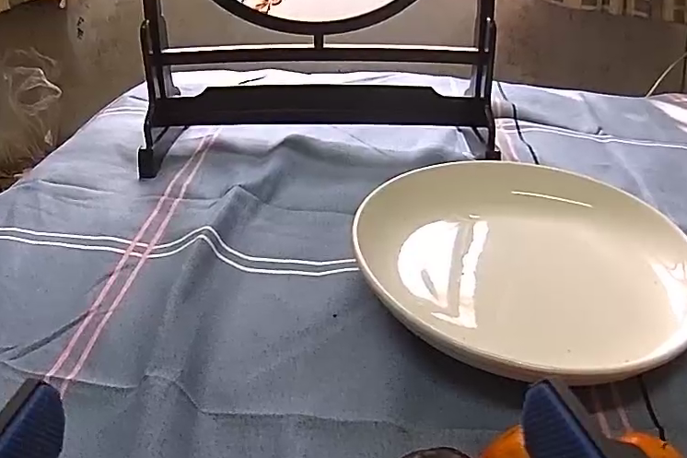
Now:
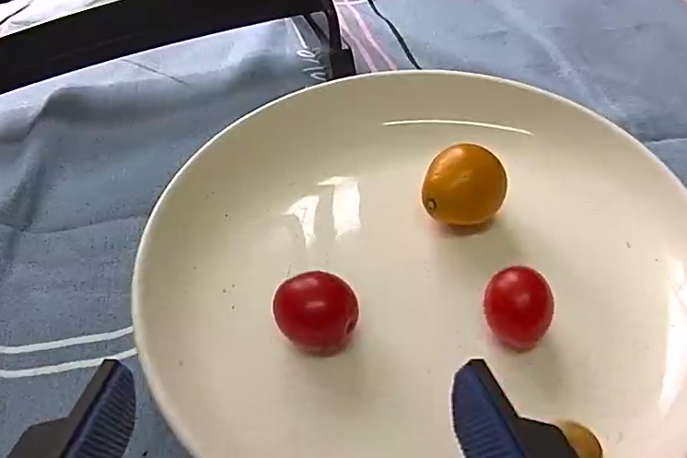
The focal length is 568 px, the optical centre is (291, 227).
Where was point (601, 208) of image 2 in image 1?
[642, 261]
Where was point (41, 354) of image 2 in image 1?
[271, 263]
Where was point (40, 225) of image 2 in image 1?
[276, 203]
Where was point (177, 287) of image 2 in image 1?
[376, 236]
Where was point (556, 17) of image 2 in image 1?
[651, 163]
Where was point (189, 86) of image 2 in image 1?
[386, 156]
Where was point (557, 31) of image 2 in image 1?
[648, 171]
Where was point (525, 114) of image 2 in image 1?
[603, 202]
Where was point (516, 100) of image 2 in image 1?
[599, 193]
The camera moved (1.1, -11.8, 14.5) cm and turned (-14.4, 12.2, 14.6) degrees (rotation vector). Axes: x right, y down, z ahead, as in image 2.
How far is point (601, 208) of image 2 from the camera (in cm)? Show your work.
Match in image 1: (642, 261)
Lens distortion: too large to triangulate
Depth by eye ~ 25.2 cm
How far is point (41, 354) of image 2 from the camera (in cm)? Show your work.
Match in image 1: (271, 263)
Lens distortion: too large to triangulate
Depth by eye ~ 23.9 cm
